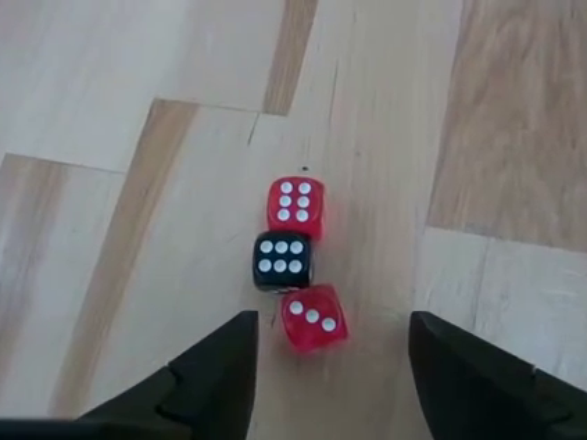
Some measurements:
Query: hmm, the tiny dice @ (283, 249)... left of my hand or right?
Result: left
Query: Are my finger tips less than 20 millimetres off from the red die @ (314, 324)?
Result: yes
